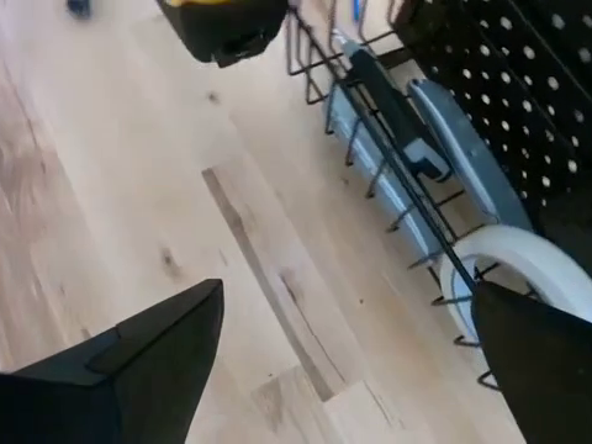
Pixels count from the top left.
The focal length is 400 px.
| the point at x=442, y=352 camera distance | 0.296m. |
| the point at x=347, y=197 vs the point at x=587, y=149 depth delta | 0.080m. |
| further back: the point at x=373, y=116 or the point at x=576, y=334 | The point at x=373, y=116. |
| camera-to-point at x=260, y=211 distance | 0.317m. |
